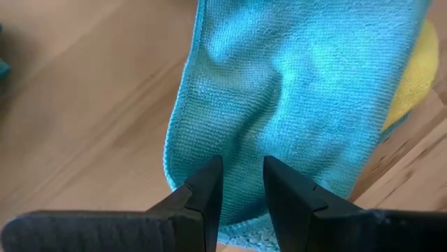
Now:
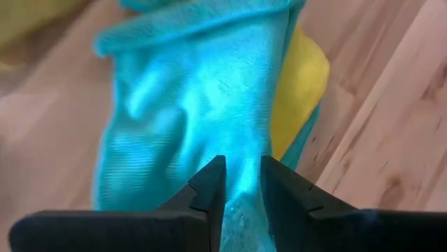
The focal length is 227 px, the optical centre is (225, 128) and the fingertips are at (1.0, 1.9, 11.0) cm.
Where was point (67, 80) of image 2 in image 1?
out of view
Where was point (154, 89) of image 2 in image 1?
[248, 34]
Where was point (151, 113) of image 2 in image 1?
[238, 63]
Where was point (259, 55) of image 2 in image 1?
[397, 28]
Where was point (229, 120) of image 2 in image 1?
[340, 98]
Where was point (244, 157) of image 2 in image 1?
[348, 145]
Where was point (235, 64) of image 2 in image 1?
[360, 31]
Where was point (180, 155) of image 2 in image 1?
[268, 122]
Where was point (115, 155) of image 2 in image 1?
[195, 101]
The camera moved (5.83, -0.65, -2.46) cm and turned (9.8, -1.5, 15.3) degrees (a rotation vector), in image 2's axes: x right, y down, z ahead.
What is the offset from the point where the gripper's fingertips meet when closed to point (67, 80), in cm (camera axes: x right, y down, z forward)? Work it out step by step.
Match in image 1: out of view, so can't triangulate
Estimated depth ~ 18.9 cm
Right of the camera = (x - centre x) * depth / focal length = (67 - 225) * 18.9 / 227 = -13.2 cm
Down from the camera = (y - centre y) * depth / focal length = (80 - 128) * 18.9 / 227 = -4.0 cm
From the fingertips = (right, down, depth) - fingertips = (-13.2, -4.0, 18.9) - (1.0, 1.9, 11.0) = (-14.2, -5.9, 7.9) cm
Is that point where the fingertips would close? no
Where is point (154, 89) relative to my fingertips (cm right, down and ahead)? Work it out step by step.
Match in image 1: (248, 34)
Lens distortion: small
Corrected for the turn = (248, 34) rotated by (-9.8, 1.5, -15.3) degrees = (233, 73)
Parallax in x = 233 - 154 = 79 px
Pixels from centre = 233 - 225 = 8 px
Depth = (focal length * move right - pixels from centre * move ahead) / parallax = (227 * 5.83 - 8 * (-2.46)) / 79 = (1323.41 - (-19.68)) / 79 = 1343.09 / 79 = 17.0 cm
Right of the camera = (x - centre x) * depth / focal length = (154 - 225) * 17.0 / 227 = -5.3 cm
Down from the camera = (y - centre y) * depth / focal length = (89 - 128) * 17.0 / 227 = -2.9 cm
From the fingertips = (right, down, depth) - fingertips = (-5.3, -2.9, 17.0) - (1.0, 1.9, 11.0) = (-6.3, -4.8, 6.0) cm
Is that point where the fingertips would close? no
